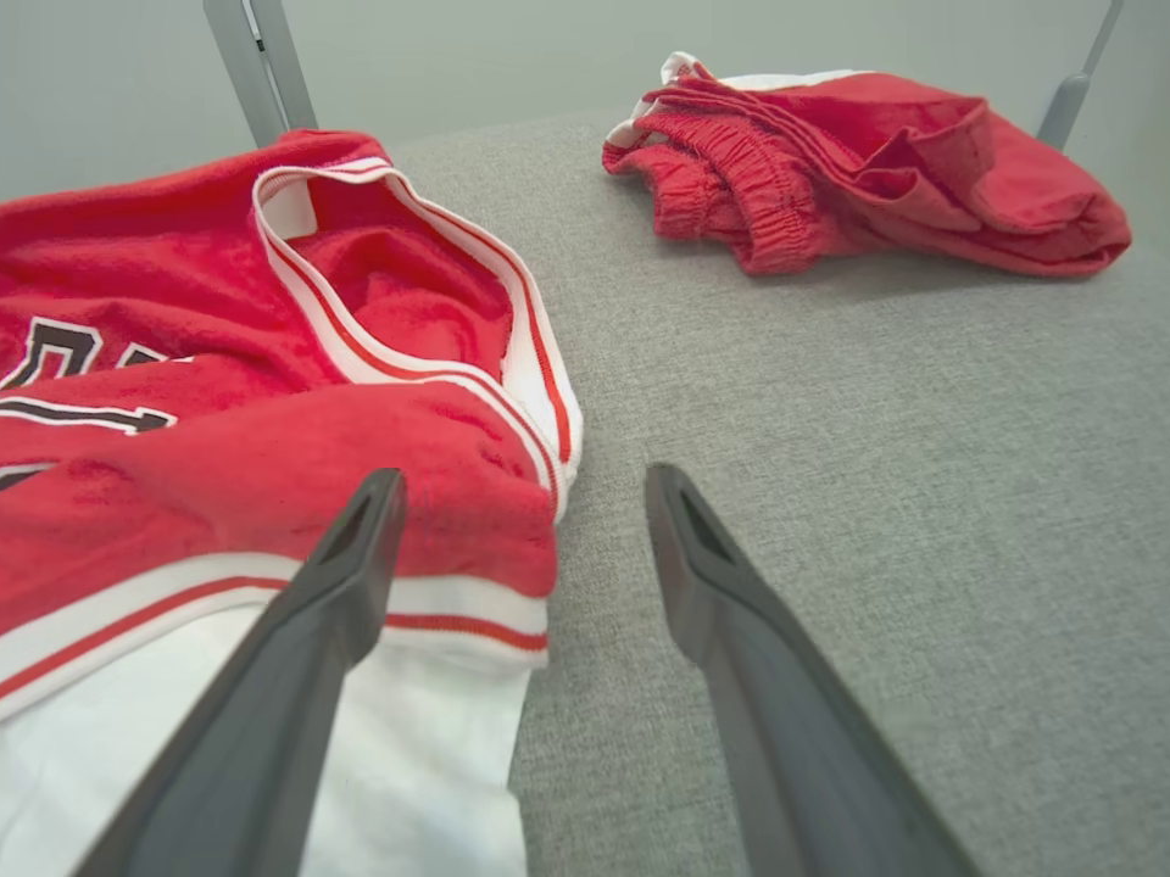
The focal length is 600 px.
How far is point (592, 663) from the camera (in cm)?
14.4
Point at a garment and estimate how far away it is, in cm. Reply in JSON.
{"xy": [840, 162], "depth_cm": 20.4}
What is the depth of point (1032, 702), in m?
0.13
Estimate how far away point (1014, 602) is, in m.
0.15
